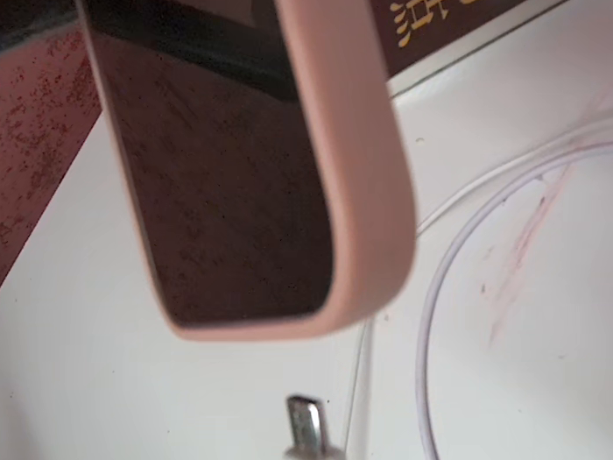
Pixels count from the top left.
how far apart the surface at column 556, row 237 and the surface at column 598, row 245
Approximately 1.7 cm.
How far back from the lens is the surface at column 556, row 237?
Approximately 24.2 cm.
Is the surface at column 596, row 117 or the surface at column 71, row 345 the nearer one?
The surface at column 596, row 117.
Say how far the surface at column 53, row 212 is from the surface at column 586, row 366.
Approximately 44.2 cm.
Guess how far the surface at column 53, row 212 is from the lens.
Approximately 51.4 cm.
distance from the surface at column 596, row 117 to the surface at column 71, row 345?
Approximately 36.1 cm.
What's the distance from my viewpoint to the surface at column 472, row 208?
Approximately 27.1 cm.
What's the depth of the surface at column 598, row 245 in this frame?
Approximately 23.1 cm.
